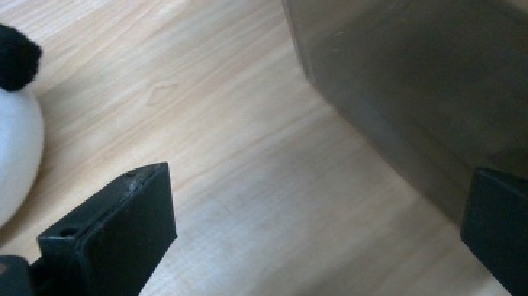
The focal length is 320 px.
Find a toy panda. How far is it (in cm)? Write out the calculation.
Position in the image: (12, 119)
Opposite edges: (12, 28), (12, 215)
Size in the image = 215 − 28 = 187 px
Real size ≈ 8.6 cm
Depth = focal length × real size / size in the image = 320 × 8.6 / 187 = 14.7 cm
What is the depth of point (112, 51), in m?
0.211
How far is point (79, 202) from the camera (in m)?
0.166
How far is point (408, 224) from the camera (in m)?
0.141
